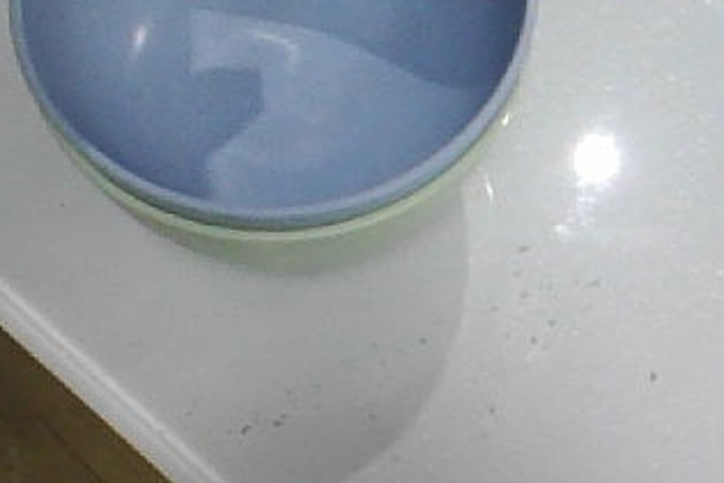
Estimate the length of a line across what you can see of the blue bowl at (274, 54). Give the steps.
True size ≈ 13.2 cm
Edges: (12, 6), (532, 6)
Apparent size = 532 - 12 = 520 px
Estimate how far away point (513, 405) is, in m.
0.32
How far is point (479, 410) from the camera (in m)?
0.32
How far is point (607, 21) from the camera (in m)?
0.37
